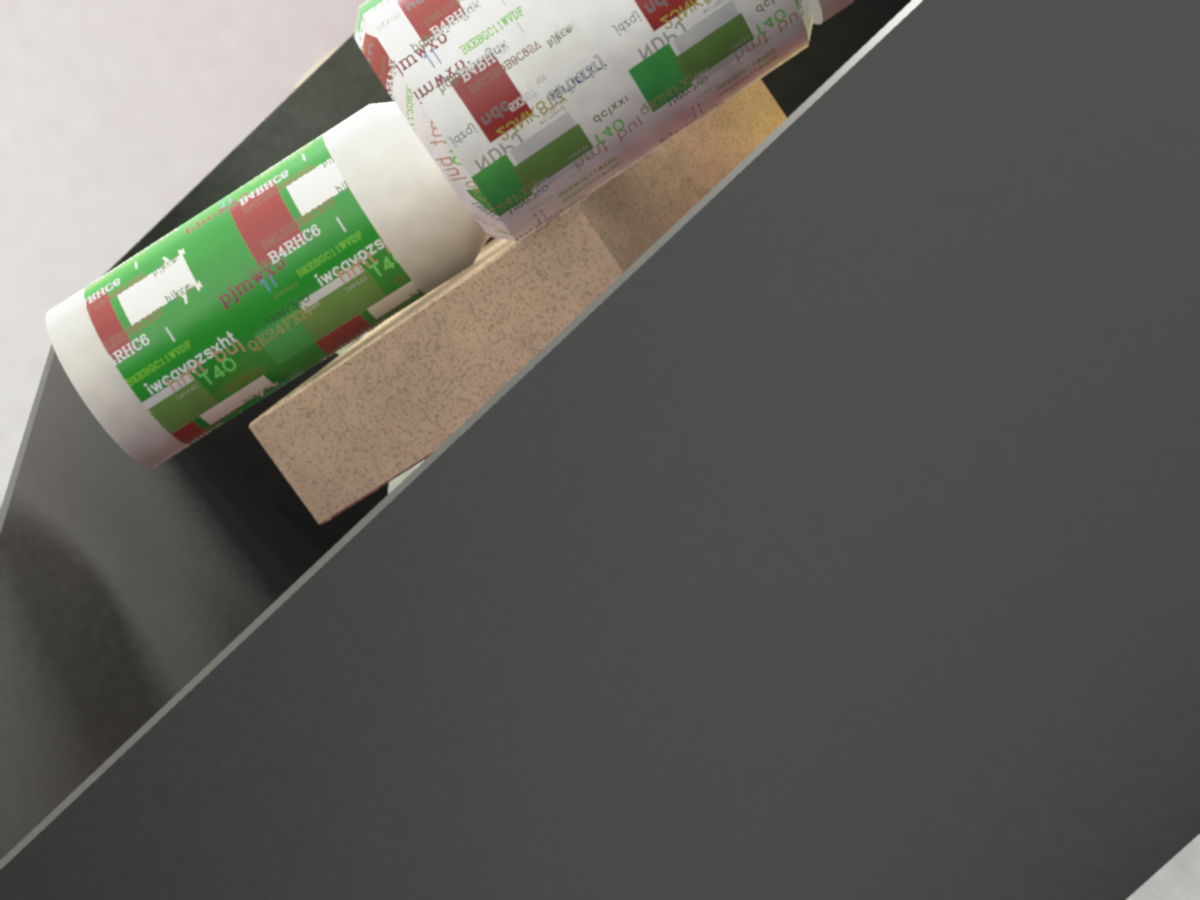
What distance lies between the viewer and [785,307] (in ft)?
1.304

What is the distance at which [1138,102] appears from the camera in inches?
15.67

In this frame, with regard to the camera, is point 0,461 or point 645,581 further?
point 0,461

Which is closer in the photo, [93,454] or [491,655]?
[491,655]

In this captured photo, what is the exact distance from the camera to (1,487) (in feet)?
12.172

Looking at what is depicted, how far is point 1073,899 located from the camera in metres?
0.444

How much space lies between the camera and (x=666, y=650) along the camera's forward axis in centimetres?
41.3

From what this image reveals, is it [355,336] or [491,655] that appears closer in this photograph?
[491,655]

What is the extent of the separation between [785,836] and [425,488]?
10.3 centimetres

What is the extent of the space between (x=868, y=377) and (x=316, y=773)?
0.419ft

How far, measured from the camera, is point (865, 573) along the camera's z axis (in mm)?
415

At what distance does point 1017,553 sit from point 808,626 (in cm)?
4.3

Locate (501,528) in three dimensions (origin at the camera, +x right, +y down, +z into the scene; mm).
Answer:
(-18, 15, 400)

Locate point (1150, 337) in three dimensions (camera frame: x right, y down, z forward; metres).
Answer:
(0.105, -0.021, 0.411)

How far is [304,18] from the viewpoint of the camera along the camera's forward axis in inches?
172.01

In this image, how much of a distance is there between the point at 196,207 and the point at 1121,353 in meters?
0.626

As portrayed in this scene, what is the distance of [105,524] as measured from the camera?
2.515 ft
